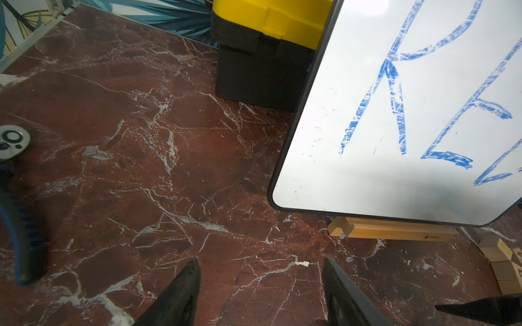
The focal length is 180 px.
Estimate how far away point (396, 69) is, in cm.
15.1
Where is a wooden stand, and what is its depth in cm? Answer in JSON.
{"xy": [357, 228], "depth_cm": 22.5}
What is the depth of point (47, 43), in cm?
28.1
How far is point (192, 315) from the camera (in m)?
0.09
